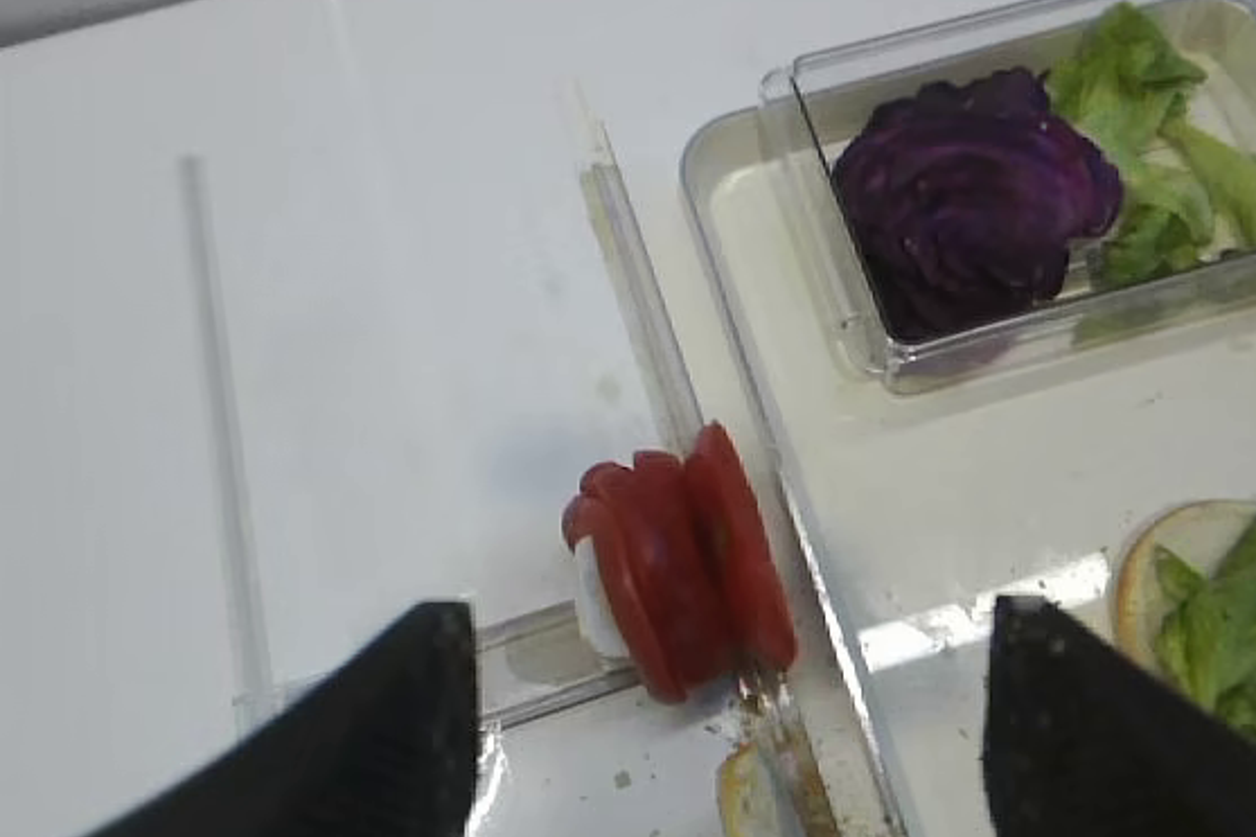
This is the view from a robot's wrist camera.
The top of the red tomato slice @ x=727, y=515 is 6.2 cm above the tabletop.
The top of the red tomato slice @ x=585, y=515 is 5.9 cm above the tabletop.
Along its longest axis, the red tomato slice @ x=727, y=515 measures 7.8 cm.
